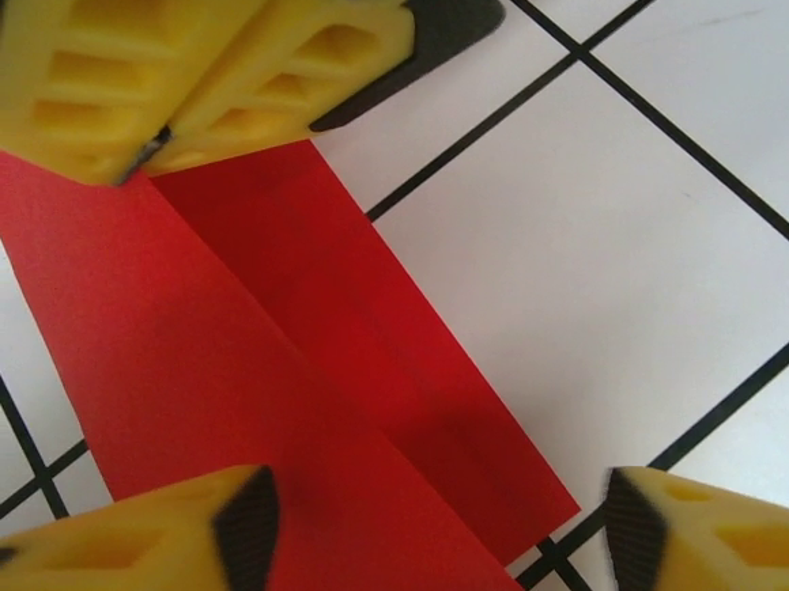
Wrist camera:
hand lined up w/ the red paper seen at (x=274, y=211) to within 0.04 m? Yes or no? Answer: no
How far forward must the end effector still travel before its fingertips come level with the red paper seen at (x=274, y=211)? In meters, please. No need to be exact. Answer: roughly 0.09 m
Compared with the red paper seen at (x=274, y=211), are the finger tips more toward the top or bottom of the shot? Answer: bottom
